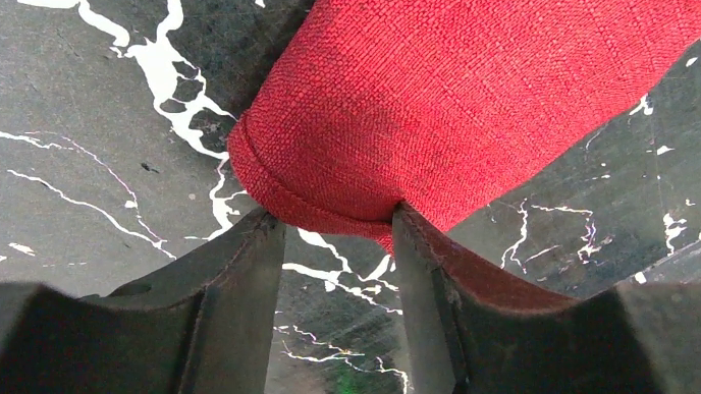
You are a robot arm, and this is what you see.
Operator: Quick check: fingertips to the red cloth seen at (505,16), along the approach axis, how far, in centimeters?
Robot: 0.8
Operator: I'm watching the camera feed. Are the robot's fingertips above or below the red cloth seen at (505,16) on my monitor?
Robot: Below.
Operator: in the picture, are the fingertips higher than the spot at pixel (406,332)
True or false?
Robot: True.
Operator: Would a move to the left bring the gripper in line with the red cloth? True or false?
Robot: False.
